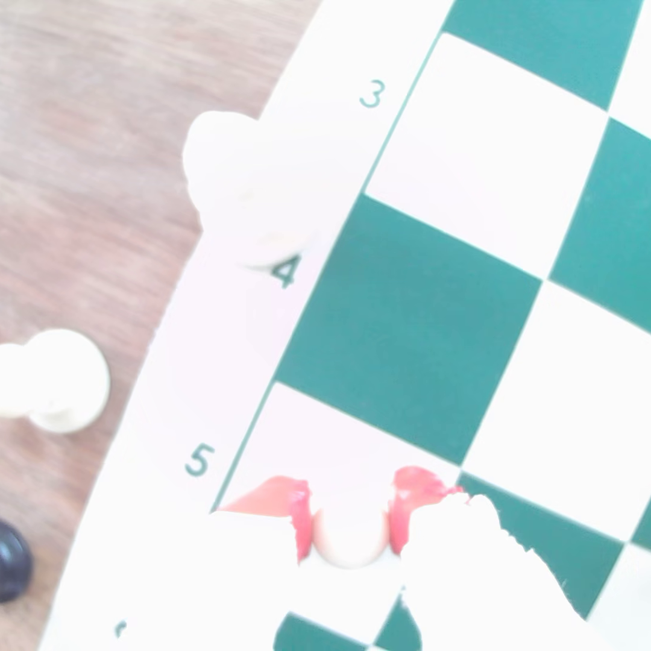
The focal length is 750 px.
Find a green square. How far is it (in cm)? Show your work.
Pixel: (418, 308)
Opposite edges: (316, 286), (502, 373)
Span in the image = √((502 − 316)² + (373 − 286)²) = 205 px
Actual span ≈ 3.6 cm
Depth = focal length × actual span / span in the image = 750 × 3.6 / 205 = 13.2 cm
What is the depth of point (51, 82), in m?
0.14
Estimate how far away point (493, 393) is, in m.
0.13
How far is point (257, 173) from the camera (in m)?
0.10
